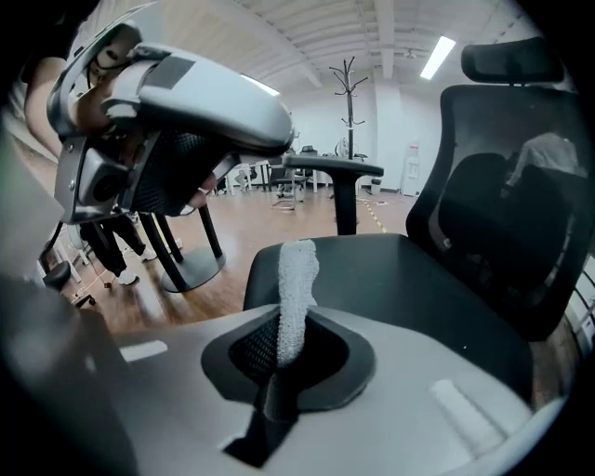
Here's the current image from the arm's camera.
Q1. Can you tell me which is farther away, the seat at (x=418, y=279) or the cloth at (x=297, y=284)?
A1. The seat

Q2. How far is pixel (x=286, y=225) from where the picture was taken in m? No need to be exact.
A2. 1.6 m

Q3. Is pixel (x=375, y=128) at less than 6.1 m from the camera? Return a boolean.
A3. True

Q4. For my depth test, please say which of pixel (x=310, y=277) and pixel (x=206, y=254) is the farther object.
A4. Pixel (x=206, y=254)

